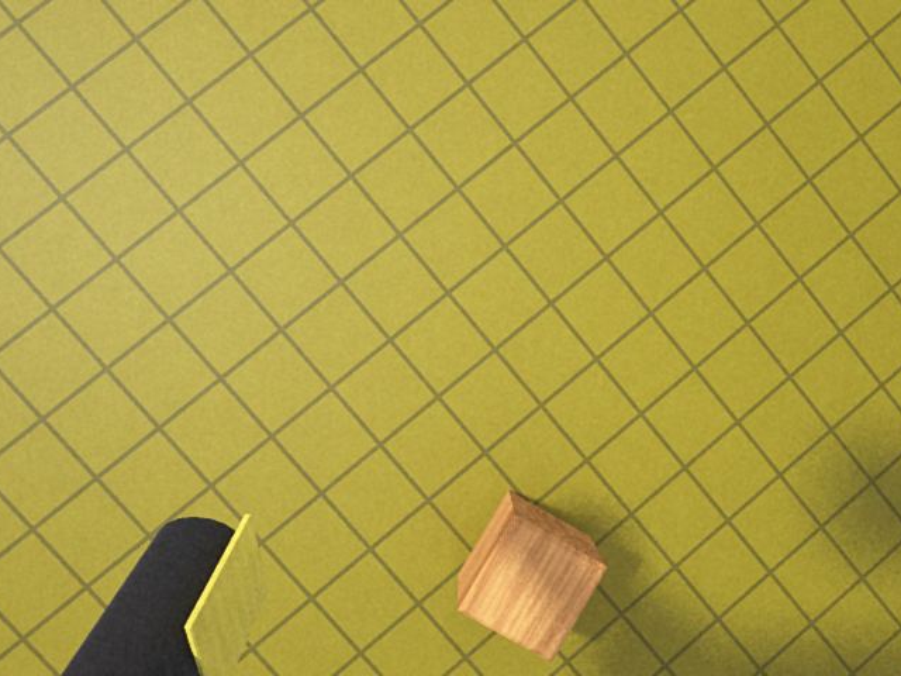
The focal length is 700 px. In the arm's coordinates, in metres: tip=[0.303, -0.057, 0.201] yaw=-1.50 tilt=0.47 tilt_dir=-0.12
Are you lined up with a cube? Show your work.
Cube: pixel (530, 576)
Going straight down, the gripper lands at: (523, 430)
Gap right in the image ≈ -0.001 m
Gap up in the image ≈ -0.037 m
Image right, in the arm's axes = (cos(yaw), sin(yaw)) = (cos(-1.50), sin(-1.50)) = (0.071, -0.997)
Image up, in the arm's axes = (-sin(yaw), cos(yaw)) = (0.997, 0.071)
Move = gap right · image right + gap up · image up = -0.001 · (0.071, -0.997) + (-0.037) · (0.997, 0.071) = (-0.037, -0.002) m
Goal = tip + move = (0.303, -0.057) + (-0.037, -0.002) = (0.266, -0.059) m
Distance to move = √((-0.037)² + (-0.002)²) = 0.037 m
Lined up (within 0.02 m)? 0.037 ≥ 0.02, so no
